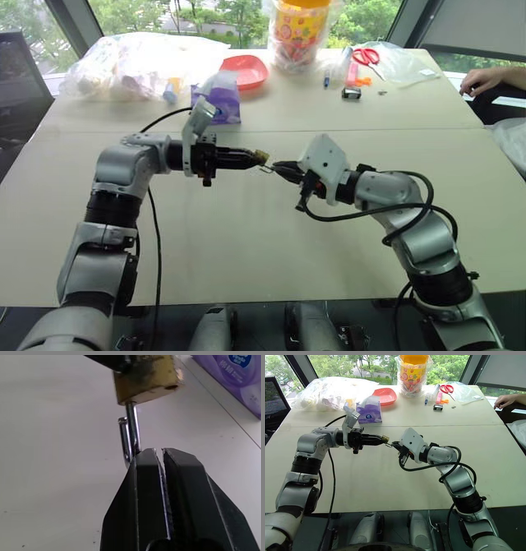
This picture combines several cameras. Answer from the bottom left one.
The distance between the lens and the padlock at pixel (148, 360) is 11 cm.
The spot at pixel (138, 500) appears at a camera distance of 7 cm.
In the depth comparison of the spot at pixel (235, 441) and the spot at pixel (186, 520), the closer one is the spot at pixel (186, 520).
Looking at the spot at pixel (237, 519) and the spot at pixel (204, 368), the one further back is the spot at pixel (204, 368).
